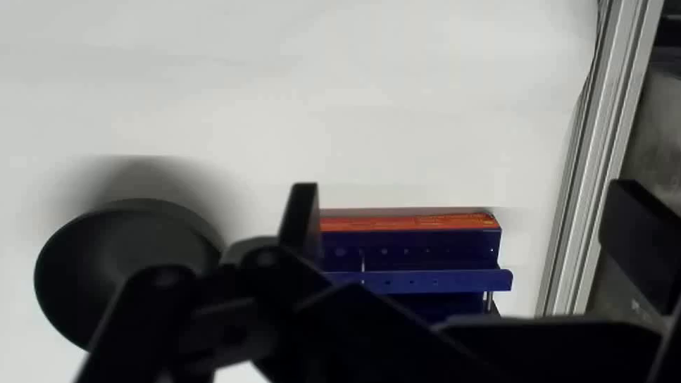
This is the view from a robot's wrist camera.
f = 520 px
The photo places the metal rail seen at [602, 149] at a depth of nineteen inches.
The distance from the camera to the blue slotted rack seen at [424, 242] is twenty inches.
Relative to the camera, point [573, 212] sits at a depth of twenty inches.
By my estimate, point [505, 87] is nineteen inches from the camera.
